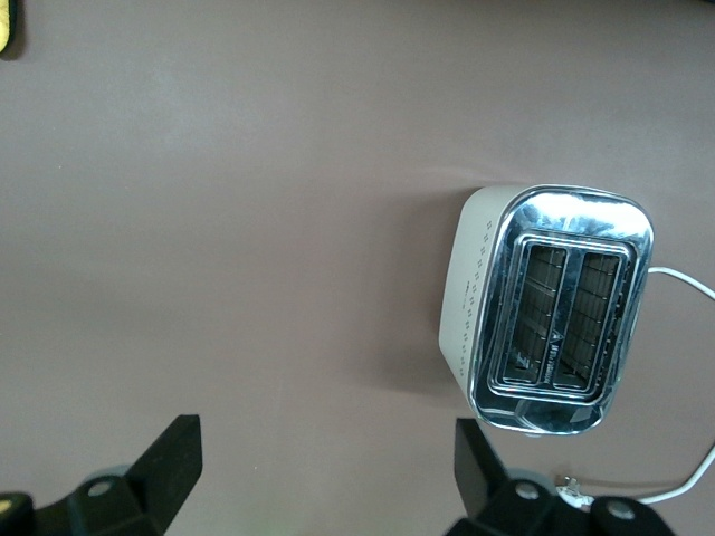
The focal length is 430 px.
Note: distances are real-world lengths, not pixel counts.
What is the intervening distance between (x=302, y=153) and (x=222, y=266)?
18.4 cm

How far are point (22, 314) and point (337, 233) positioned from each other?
44.6cm

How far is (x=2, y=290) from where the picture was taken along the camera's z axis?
57.9 cm

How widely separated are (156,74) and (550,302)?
0.530 m

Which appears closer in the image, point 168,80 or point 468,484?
point 468,484

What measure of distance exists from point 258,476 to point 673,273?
66.1 centimetres

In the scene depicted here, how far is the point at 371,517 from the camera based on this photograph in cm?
65.8

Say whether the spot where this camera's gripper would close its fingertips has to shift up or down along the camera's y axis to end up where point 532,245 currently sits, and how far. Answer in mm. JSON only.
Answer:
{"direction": "up", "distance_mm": 83}

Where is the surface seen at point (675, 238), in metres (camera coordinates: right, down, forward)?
(0.431, -0.043, 0.586)

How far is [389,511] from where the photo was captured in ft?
2.154

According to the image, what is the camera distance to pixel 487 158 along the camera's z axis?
561 mm

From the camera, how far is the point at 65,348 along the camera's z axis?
597 mm

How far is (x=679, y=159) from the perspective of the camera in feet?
1.857

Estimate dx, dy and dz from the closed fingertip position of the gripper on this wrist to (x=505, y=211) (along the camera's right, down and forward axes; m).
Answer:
(0.145, -0.114, 0.235)

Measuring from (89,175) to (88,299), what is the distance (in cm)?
16.7

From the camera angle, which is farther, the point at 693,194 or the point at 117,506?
the point at 693,194

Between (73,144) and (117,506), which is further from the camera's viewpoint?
(73,144)

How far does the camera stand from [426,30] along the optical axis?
0.531 meters

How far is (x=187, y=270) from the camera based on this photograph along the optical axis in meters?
0.581

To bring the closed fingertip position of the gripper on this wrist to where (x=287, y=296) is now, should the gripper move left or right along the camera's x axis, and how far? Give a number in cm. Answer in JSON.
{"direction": "left", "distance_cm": 8.8}

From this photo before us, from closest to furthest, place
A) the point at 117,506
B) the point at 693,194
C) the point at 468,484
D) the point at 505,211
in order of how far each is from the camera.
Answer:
1. the point at 117,506
2. the point at 468,484
3. the point at 505,211
4. the point at 693,194

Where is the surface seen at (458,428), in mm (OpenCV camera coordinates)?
(34, 55, 148)

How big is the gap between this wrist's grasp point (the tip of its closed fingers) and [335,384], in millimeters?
464

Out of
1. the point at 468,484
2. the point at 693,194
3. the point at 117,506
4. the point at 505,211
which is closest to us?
the point at 117,506

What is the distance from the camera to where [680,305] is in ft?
1.983

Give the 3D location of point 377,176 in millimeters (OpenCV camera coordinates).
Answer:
(22, -121, 563)

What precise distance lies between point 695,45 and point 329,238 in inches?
20.60
